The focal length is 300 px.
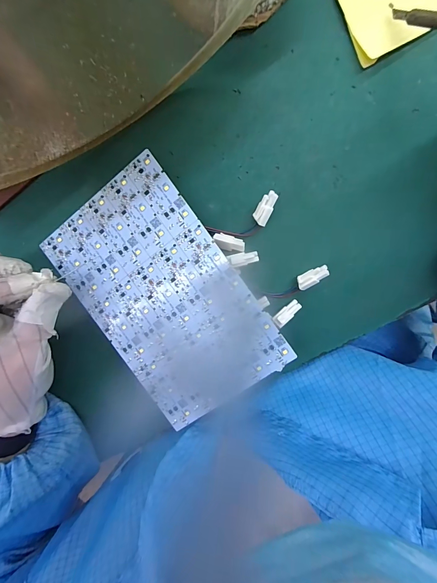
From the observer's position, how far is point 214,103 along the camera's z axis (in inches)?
8.93

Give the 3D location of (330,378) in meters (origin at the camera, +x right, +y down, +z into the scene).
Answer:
(0.092, 0.072, 0.246)

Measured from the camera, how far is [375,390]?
0.22m

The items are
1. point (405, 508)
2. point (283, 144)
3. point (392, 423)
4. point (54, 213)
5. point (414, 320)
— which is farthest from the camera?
point (414, 320)

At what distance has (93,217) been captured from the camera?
23.6 cm

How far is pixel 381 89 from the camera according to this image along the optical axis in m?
0.22

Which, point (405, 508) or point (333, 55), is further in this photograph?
point (333, 55)

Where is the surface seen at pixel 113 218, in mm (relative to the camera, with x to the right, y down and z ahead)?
(-82, -57, 234)

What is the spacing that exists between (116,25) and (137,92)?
0.115ft

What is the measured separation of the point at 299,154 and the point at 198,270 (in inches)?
4.62

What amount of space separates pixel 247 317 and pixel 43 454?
0.660 feet

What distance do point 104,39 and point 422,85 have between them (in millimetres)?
219

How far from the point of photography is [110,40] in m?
0.18

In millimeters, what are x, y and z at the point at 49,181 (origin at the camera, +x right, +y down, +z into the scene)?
(-140, -92, 249)

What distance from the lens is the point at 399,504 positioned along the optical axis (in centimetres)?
16.1

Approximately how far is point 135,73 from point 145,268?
0.431ft

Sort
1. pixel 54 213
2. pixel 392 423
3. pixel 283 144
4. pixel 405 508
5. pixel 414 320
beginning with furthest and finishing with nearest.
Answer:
pixel 414 320 → pixel 54 213 → pixel 283 144 → pixel 392 423 → pixel 405 508

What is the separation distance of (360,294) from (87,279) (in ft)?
0.74

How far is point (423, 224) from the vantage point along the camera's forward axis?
0.23 metres

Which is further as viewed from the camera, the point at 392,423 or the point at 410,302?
the point at 410,302

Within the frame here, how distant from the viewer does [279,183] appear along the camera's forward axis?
9.13 inches

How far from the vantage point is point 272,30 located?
0.21 m
